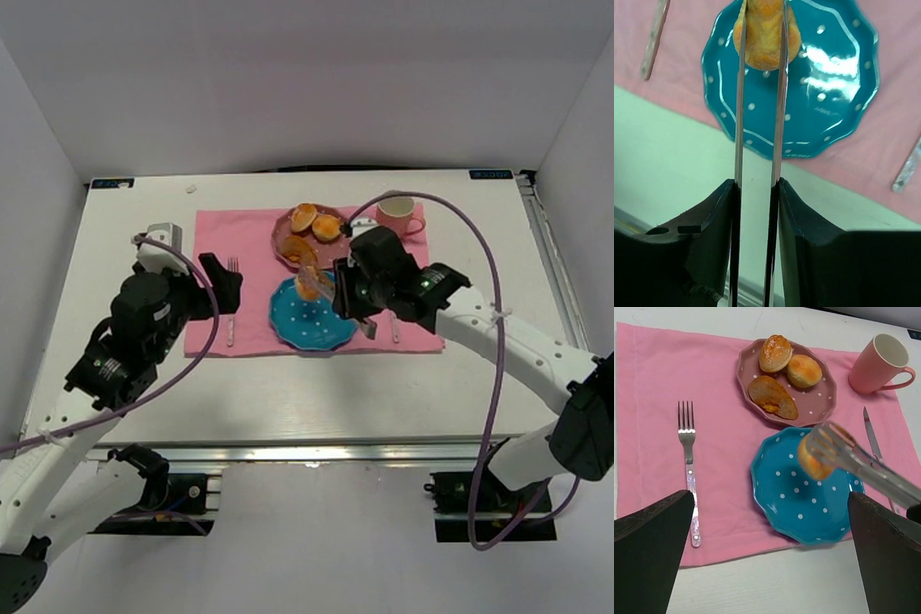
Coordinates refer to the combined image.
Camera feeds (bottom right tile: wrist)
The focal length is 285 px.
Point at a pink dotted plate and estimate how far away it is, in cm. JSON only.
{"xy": [822, 397], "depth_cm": 54.5}
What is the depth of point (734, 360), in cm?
51.2
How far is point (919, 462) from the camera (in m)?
0.583
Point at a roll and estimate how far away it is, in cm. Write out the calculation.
Location: (812, 461)
Endpoints: (799, 446), (826, 477)
Apparent size = √((826 − 799)² + (477 − 446)²) = 41 px
True size ≈ 5.6 cm
Distance = focal length × true size ÷ apparent size = 285 × 5.6 ÷ 41 = 38.9 cm
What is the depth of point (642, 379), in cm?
43.8
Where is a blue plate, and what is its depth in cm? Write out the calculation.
Location: (799, 505)
Endpoints: (761, 444), (844, 535)
Apparent size = √((844 − 761)² + (535 − 444)²) = 123 px
True size ≈ 19.0 cm
Distance = focal length × true size ÷ apparent size = 285 × 19.0 ÷ 123 = 44.0 cm
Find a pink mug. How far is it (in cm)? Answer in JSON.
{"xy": [879, 361], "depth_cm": 51.4}
